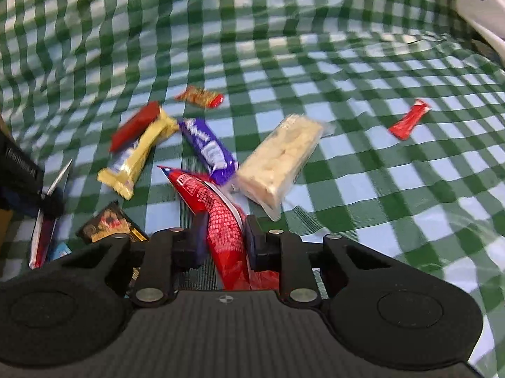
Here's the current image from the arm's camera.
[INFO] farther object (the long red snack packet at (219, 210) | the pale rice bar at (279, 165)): pale rice bar
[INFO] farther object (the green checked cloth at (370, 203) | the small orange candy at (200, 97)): small orange candy
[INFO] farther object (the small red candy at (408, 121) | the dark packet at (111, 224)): small red candy
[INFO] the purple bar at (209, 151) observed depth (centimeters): 24
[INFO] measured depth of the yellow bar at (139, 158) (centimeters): 25
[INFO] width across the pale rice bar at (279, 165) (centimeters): 4
